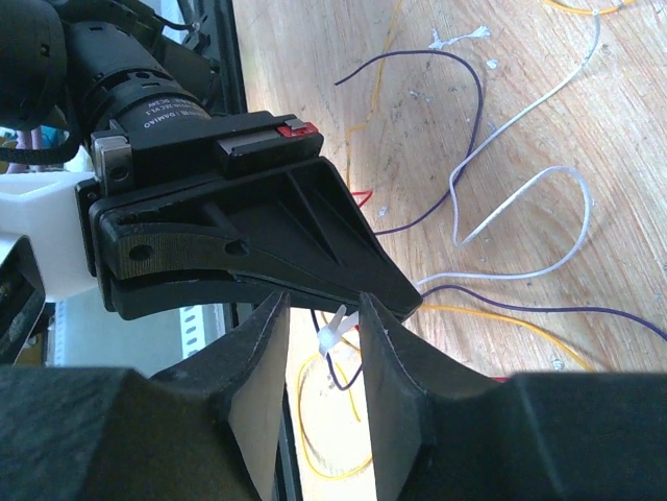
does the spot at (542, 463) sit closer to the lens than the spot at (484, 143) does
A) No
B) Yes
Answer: B
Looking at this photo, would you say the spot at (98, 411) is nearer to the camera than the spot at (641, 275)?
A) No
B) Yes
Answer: B
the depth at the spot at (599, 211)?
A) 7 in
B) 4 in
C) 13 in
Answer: A
